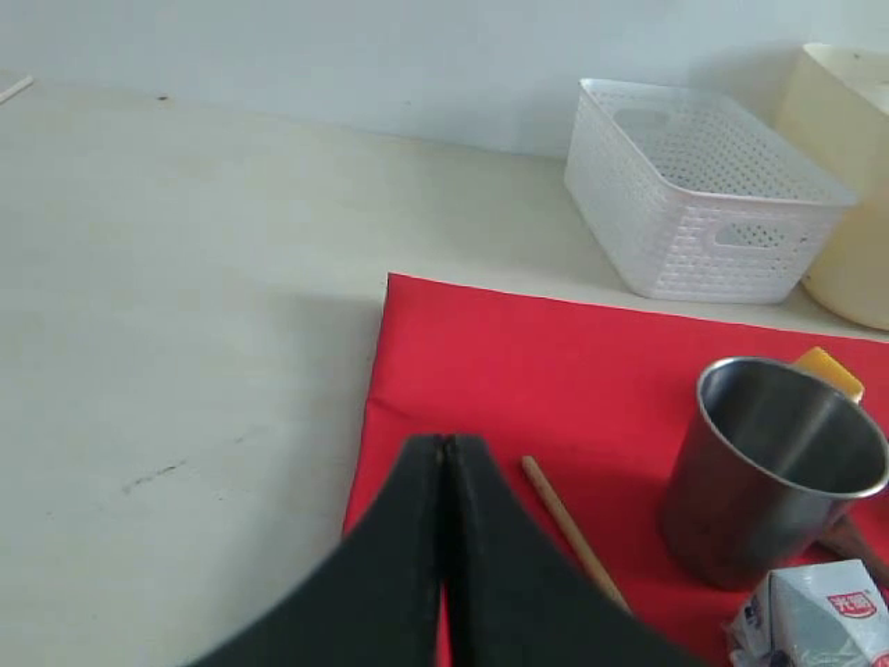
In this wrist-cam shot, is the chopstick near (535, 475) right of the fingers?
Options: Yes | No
Yes
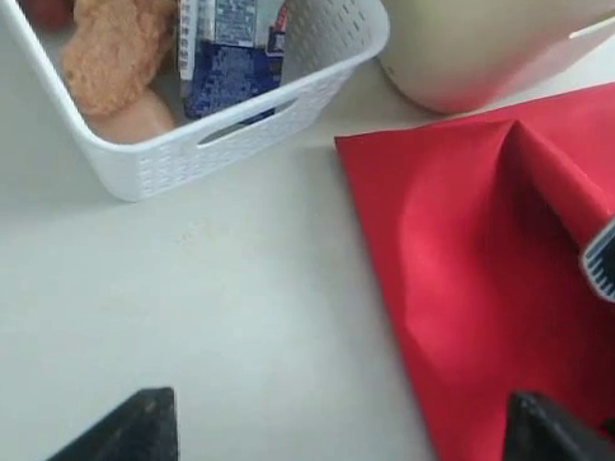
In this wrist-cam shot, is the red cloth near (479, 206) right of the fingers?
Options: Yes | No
Yes
